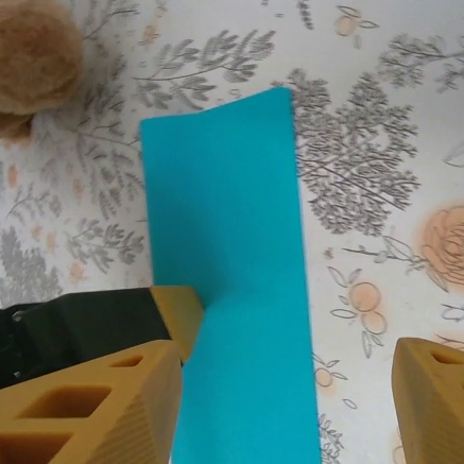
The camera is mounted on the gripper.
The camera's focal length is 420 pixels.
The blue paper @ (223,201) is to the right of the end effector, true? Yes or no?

No

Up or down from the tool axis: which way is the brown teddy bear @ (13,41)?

Up

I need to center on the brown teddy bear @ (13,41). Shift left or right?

Left

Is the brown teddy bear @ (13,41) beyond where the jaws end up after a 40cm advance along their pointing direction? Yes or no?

No

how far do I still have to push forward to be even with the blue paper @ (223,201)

114mm

